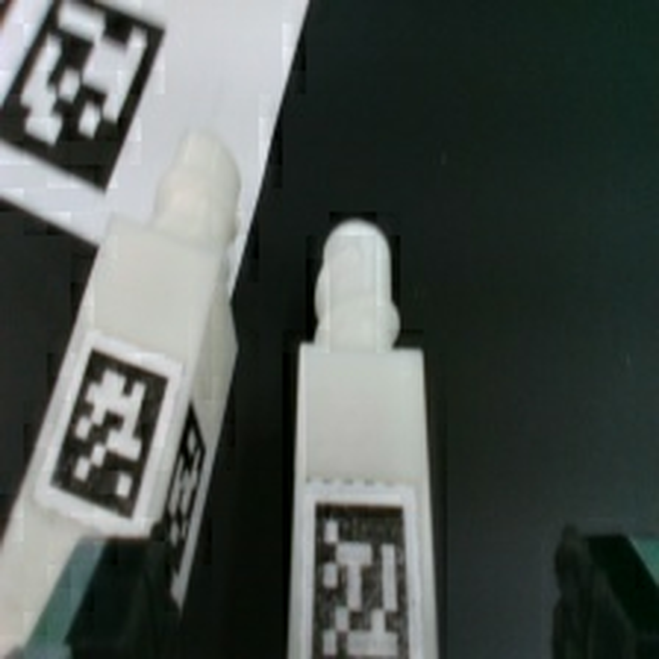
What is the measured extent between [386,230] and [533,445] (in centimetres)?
6.0

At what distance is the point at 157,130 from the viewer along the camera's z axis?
0.167 meters

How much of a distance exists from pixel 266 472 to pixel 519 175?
108 millimetres

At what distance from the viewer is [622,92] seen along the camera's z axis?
0.599 ft

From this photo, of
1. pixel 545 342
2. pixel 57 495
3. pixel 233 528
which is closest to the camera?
pixel 57 495

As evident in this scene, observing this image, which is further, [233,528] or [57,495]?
[233,528]

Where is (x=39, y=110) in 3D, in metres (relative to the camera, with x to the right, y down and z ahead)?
(-0.105, -0.043, 0.167)

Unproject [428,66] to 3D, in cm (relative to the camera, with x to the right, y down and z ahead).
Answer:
(3.7, -5.7, 18.2)

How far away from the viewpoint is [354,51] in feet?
0.599

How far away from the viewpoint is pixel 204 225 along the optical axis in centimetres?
12.8

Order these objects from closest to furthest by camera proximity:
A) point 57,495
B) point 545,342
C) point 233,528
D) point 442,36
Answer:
1. point 57,495
2. point 233,528
3. point 545,342
4. point 442,36

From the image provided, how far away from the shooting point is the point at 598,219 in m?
0.165

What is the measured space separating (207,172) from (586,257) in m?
0.126

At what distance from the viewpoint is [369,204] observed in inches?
6.38

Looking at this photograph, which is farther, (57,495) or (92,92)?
(92,92)

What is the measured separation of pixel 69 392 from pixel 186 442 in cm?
2.6

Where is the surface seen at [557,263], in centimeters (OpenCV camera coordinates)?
(7.6, -1.2, 15.8)

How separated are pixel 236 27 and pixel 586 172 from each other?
0.135 m

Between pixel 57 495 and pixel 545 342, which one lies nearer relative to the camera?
pixel 57 495

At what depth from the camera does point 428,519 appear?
0.334 ft

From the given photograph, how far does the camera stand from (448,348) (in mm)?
147

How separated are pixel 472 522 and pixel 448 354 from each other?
3.0 cm

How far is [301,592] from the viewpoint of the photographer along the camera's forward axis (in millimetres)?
97
